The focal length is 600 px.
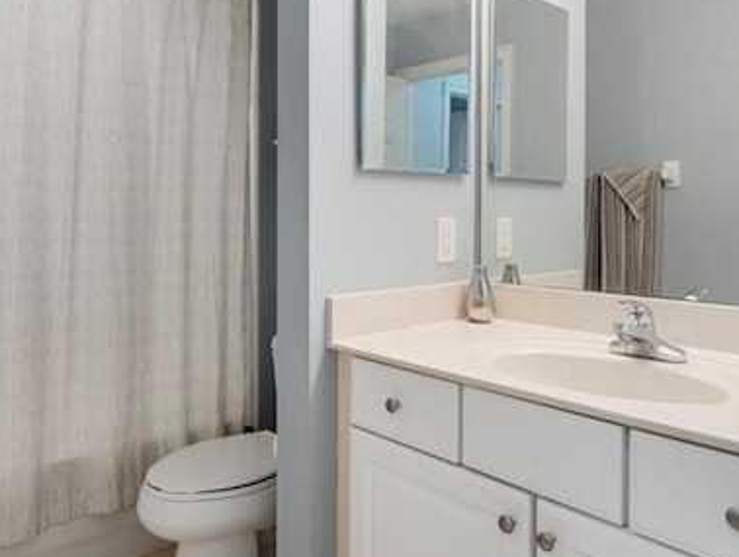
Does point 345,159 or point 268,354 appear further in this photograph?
point 268,354

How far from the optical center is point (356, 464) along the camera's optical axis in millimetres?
1397

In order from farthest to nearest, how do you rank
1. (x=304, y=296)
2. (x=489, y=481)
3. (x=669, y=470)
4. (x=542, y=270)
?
(x=542, y=270)
(x=304, y=296)
(x=489, y=481)
(x=669, y=470)

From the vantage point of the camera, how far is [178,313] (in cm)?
217

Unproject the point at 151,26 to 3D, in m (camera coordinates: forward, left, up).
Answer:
(2.01, 0.79, 0.91)

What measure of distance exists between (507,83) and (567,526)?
3.83 feet

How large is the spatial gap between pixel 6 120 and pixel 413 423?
1.51 m

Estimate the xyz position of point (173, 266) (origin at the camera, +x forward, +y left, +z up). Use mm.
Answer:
(2146, 722, 48)

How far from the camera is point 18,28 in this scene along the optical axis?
5.65 ft

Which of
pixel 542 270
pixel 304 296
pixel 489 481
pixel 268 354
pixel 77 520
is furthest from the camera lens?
pixel 268 354

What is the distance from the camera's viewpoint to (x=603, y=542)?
3.29 feet

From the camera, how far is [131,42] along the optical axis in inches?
77.5

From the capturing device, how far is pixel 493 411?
1.12 m

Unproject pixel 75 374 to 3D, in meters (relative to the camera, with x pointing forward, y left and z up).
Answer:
(1.95, 0.97, -0.31)

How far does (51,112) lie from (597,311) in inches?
67.9

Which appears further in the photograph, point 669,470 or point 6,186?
point 6,186

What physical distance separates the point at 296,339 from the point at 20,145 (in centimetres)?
112

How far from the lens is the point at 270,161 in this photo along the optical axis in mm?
2320

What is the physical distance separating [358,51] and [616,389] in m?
0.96

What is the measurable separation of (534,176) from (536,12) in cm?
46

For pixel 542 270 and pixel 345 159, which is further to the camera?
pixel 542 270

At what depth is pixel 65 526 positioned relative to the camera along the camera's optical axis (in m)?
2.01

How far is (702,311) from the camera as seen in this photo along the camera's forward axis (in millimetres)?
1387
